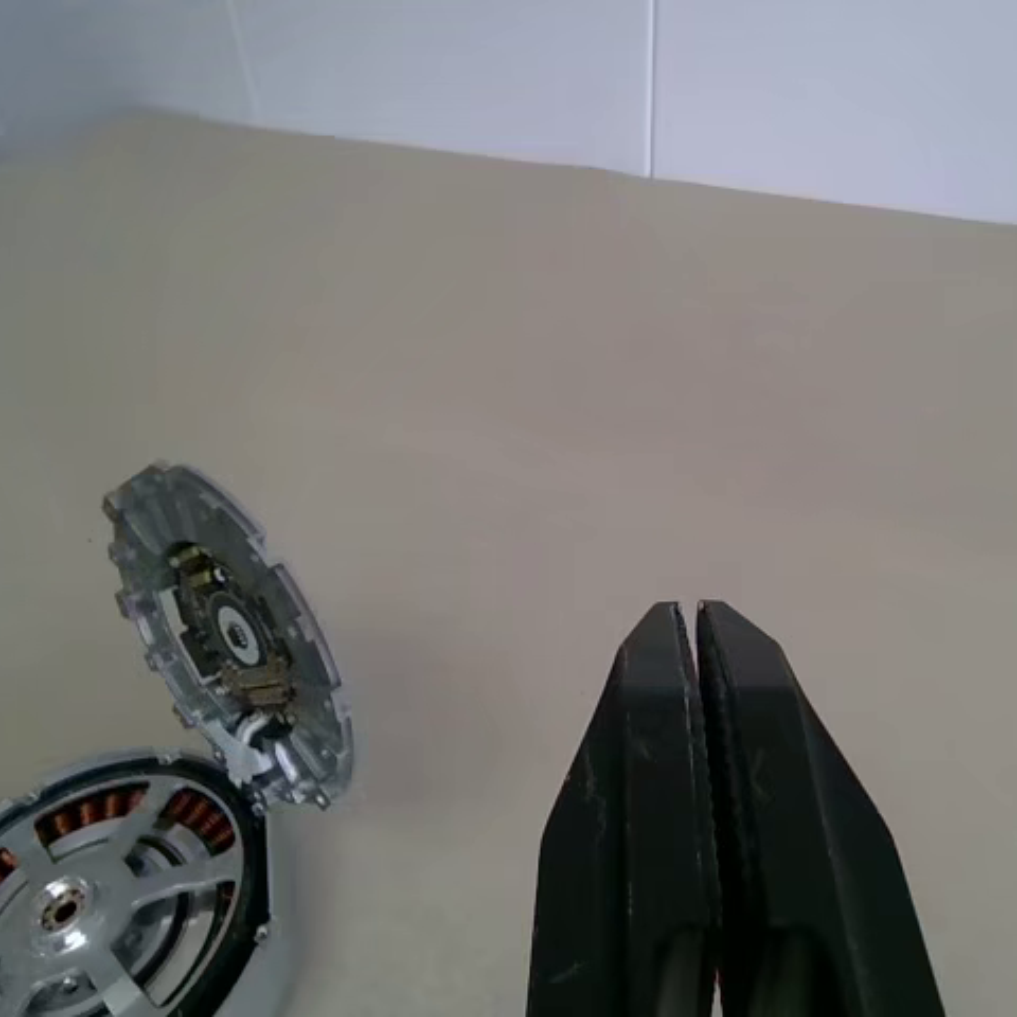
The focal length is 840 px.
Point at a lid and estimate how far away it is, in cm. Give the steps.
Position in the image: (221, 615)
Endpoints: (135, 477), (327, 802)
Apparent size = sqrt((327 - 135)^2 + (802 - 477)^2) = 377 px
True size ≈ 8.7 cm
Depth = focal length * true size / apparent size = 840 * 8.7 / 377 = 19.4 cm
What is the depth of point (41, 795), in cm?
22.4
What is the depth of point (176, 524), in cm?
19.2
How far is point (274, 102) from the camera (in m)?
0.739
